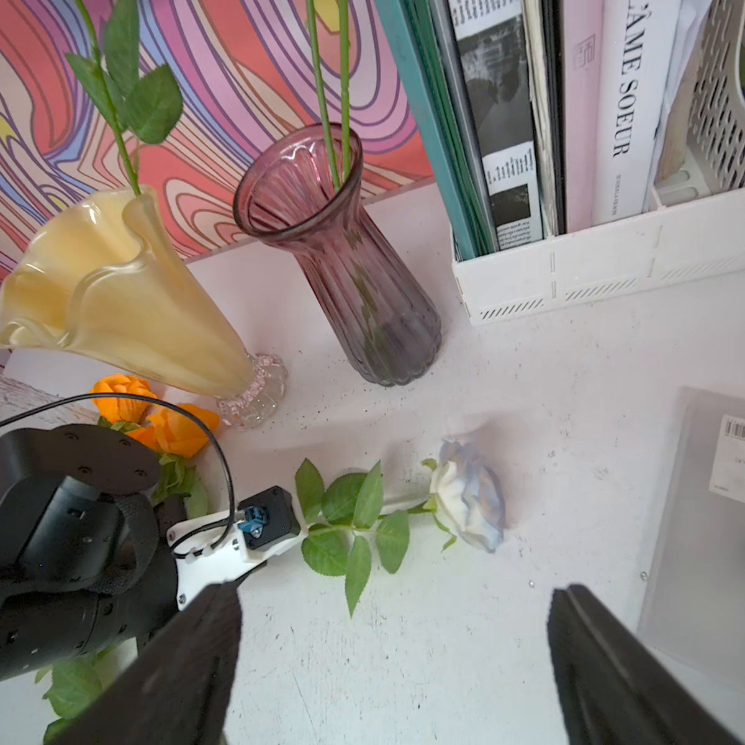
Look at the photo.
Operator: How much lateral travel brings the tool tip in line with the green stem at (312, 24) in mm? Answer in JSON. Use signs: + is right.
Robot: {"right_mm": -58}
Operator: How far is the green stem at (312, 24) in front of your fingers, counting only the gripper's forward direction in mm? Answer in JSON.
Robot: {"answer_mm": 257}
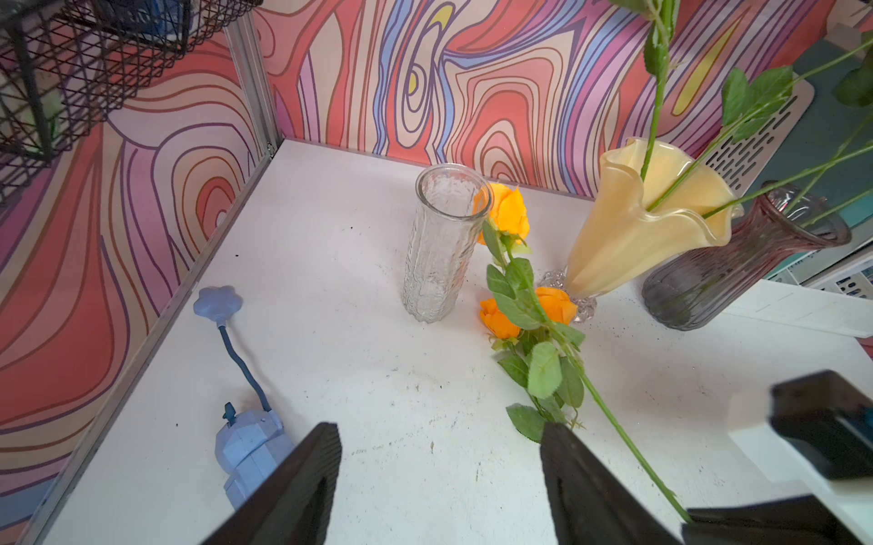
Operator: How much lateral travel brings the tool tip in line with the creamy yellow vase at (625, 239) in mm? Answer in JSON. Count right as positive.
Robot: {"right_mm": 202}
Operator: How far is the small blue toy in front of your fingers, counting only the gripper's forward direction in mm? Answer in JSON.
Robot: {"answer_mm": 114}
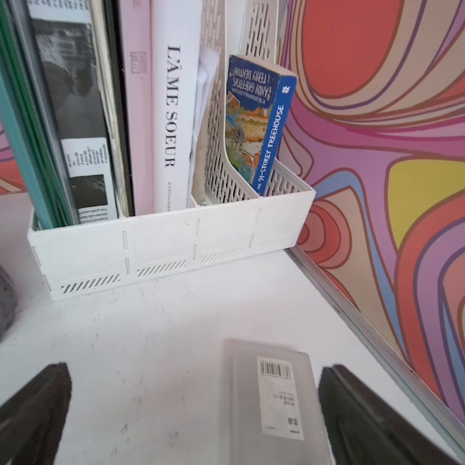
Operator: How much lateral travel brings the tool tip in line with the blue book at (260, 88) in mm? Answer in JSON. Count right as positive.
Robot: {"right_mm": 73}
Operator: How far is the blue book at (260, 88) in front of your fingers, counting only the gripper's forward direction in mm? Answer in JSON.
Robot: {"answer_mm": 307}
